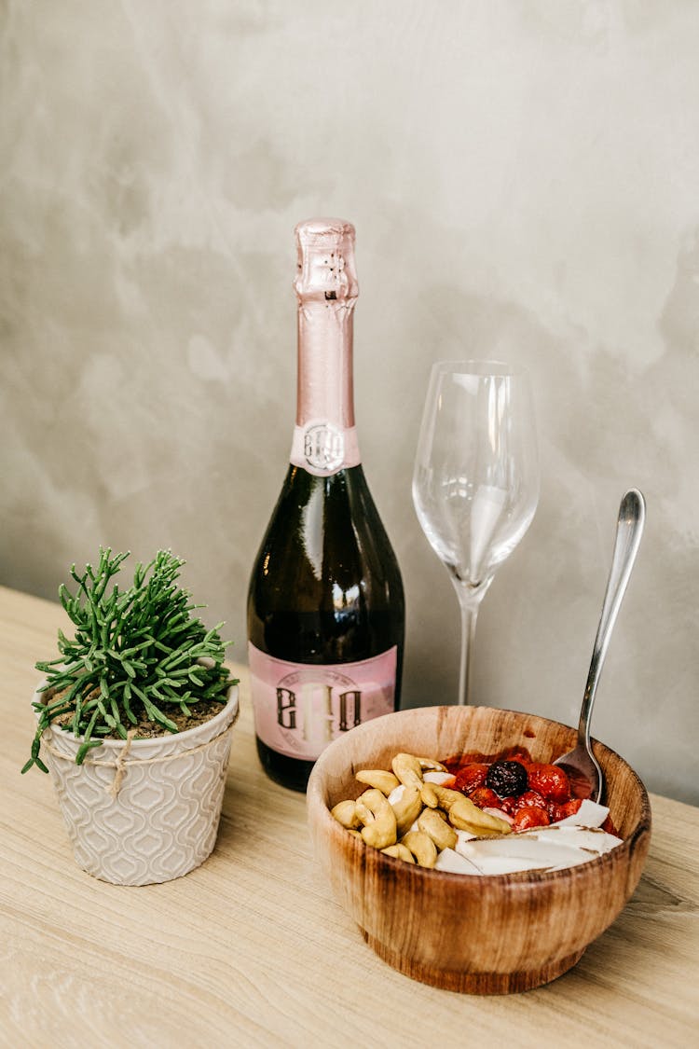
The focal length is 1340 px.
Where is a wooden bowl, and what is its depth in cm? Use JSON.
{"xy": [473, 905], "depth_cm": 55.5}
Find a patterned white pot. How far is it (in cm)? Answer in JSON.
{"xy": [143, 798], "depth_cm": 65.2}
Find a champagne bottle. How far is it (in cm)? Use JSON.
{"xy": [322, 546], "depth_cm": 76.4}
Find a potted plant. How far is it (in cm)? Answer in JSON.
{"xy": [135, 724], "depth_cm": 65.4}
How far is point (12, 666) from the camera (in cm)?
91.2
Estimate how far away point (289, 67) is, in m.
0.814
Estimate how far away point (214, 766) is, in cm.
66.9
